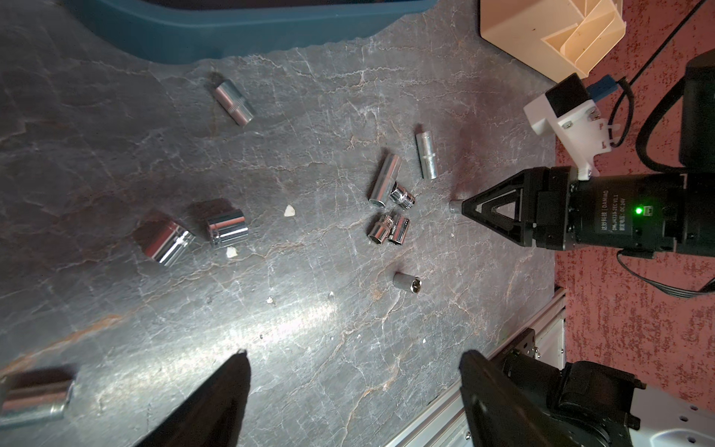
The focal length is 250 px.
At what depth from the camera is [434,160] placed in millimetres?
271

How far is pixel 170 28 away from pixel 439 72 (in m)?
0.28

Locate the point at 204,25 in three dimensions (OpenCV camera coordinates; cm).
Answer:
(-6.0, -7.3, 10.0)

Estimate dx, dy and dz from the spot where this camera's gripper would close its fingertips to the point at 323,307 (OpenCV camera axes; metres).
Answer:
(-0.027, 0.017, 0.118)

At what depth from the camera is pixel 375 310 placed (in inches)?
9.80

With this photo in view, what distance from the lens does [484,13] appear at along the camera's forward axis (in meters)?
0.33

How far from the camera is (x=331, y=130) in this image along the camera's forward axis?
0.21 metres

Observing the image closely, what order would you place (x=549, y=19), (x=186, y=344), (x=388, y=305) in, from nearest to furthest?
(x=186, y=344), (x=388, y=305), (x=549, y=19)

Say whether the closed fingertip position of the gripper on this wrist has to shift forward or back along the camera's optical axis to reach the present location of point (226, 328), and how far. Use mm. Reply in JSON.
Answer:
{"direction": "forward", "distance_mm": 74}

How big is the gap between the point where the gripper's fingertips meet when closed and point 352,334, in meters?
0.15

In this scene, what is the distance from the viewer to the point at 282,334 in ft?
0.63

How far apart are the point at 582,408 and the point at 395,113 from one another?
0.39 metres

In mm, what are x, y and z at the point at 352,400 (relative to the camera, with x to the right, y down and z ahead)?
(-2, 157, 236)

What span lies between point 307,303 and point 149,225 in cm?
11.7

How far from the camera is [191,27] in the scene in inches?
3.85

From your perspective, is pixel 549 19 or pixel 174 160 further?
pixel 549 19

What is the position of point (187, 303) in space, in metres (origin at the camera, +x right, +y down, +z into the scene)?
(-0.104, 0.047, 0.156)

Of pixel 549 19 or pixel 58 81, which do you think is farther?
pixel 549 19

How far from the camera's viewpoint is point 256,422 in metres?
0.18

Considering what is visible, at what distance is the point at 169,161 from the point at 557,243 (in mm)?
287

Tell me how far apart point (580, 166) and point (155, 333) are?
34.7cm

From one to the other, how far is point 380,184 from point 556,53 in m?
0.39

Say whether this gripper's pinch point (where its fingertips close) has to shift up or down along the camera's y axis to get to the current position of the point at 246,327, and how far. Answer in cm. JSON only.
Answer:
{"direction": "down", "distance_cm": 1.9}

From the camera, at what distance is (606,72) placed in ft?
1.67

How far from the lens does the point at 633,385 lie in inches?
11.91

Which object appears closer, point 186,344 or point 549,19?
point 186,344

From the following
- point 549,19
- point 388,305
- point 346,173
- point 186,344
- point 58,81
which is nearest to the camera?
point 58,81
